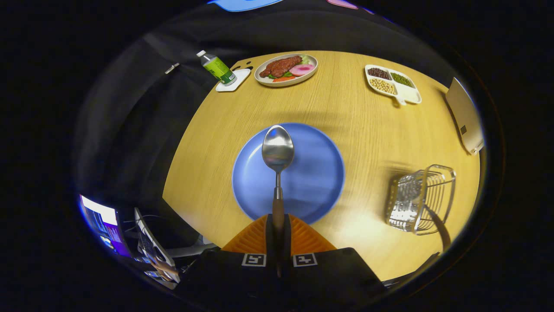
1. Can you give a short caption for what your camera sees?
Gripper holding a spoon over a table
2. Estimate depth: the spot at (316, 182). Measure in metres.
0.227 metres.
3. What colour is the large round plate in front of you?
The large round plate is blue.
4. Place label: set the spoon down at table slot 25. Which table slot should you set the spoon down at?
You should set the spoon down at table slot 25.
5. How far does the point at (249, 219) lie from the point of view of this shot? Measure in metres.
0.244 metres.
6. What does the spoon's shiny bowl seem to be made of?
Shiny metal
